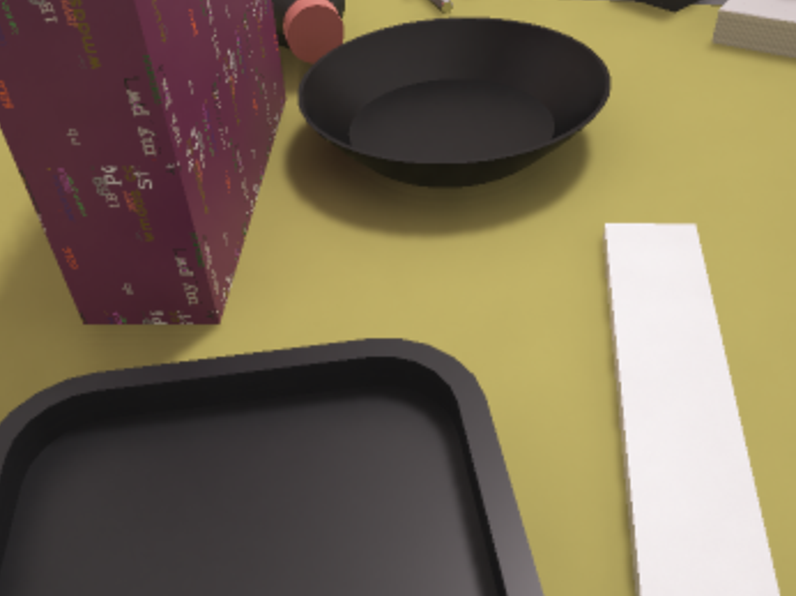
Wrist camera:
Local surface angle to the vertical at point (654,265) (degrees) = 90
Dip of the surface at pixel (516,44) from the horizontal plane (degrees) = 49
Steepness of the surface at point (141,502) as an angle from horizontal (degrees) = 0
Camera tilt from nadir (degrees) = 49
